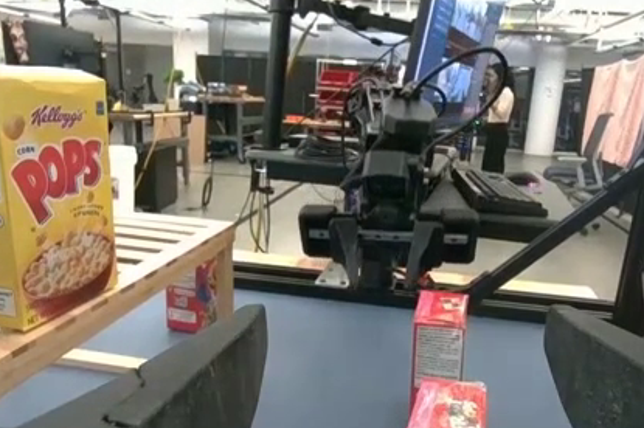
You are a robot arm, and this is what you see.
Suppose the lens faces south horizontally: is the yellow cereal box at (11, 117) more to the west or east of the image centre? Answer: east
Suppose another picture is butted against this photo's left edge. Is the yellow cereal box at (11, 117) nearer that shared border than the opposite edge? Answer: yes
